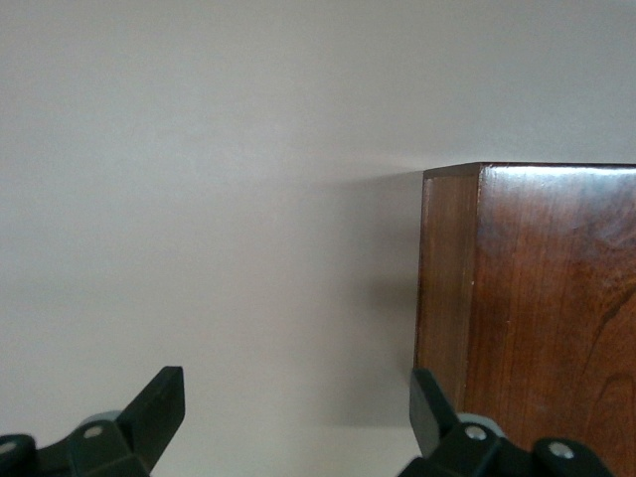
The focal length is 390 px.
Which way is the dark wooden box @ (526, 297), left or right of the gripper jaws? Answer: Right
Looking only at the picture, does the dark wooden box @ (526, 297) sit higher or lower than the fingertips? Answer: Higher
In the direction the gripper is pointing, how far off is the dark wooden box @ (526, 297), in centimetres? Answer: 20.5 centimetres
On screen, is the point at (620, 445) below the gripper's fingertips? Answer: Yes
